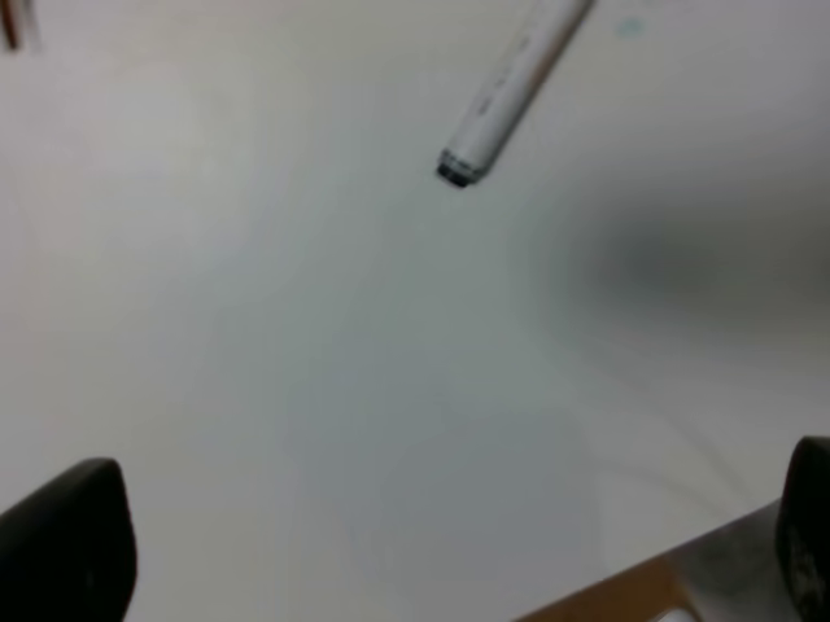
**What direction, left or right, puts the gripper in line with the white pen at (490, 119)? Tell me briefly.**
That's right.

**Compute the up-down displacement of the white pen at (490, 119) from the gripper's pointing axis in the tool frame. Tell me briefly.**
Nudge it 3.1 centimetres up.

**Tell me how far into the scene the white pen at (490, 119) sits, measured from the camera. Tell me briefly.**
The depth is 27.6 centimetres.

